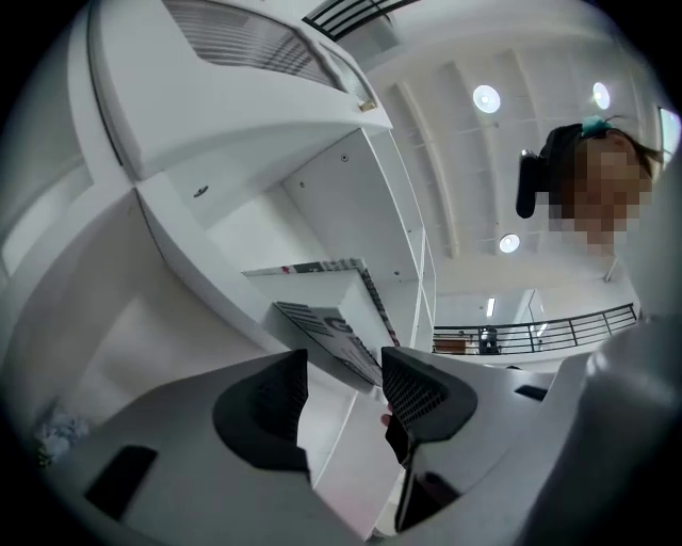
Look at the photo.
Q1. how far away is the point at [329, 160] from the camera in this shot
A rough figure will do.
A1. 29 centimeters.

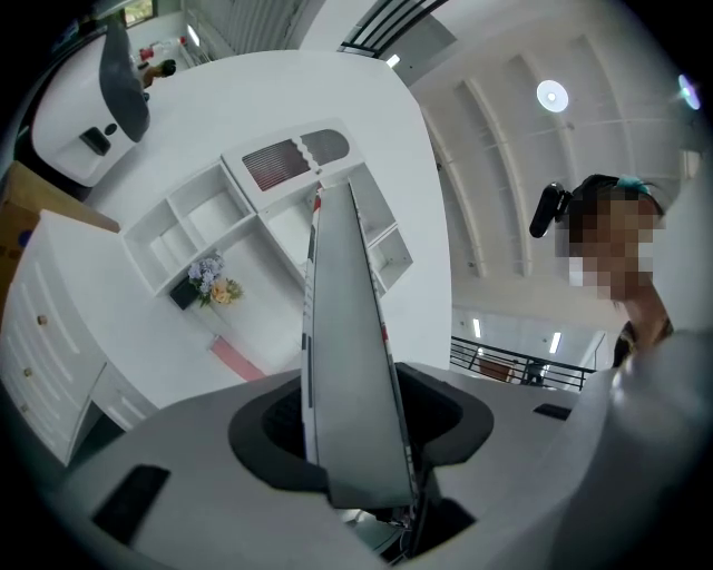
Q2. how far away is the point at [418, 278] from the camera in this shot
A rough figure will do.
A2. 44 centimeters.

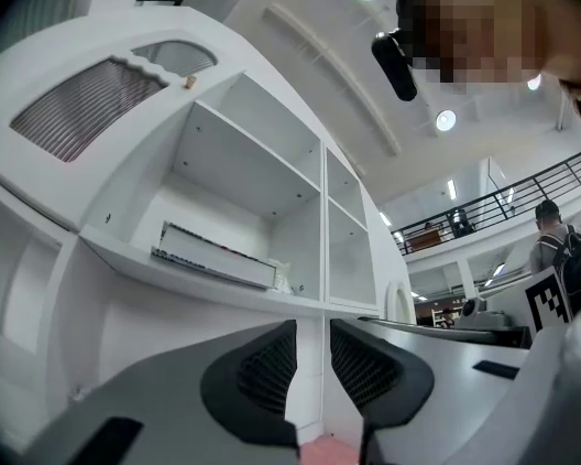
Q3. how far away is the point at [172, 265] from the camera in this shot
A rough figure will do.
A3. 18 centimeters.

